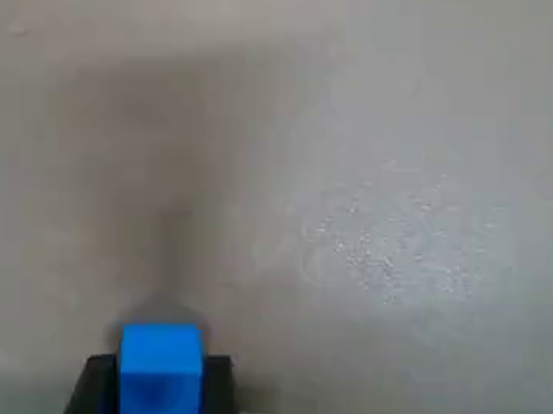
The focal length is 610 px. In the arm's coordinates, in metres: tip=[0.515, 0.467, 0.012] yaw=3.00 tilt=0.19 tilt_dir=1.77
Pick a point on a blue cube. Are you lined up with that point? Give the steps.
Blue cube: pixel (160, 399)
Going straight down, the gripper lands at: (164, 381)
Gap right in the picture ≈ -0.002 m
Gap up in the picture ≈ 0.011 m, after correcting for the viewing angle (in raw pixels, the point is below the landing spot)
Picture right, in the arm's axes = (cos(yaw), sin(yaw)) = (cos(3.00), sin(3.00)) = (-0.990, 0.141)
Picture up, in the arm's axes = (-sin(yaw), cos(yaw)) = (-0.141, -0.990)
Move = gap right × picture right + gap up × picture up = -0.002 × (-0.990, 0.141) + 0.011 × (-0.141, -0.990) = (0.000, -0.011) m
Target = tip + move = (0.515, 0.467) + (0.000, -0.011) = (0.515, 0.456) m
Length of the move = √(0.000² + (-0.011)²) = 0.011 m
Lined up (within 0.02 m)? 0.011 < 0.02, so yes
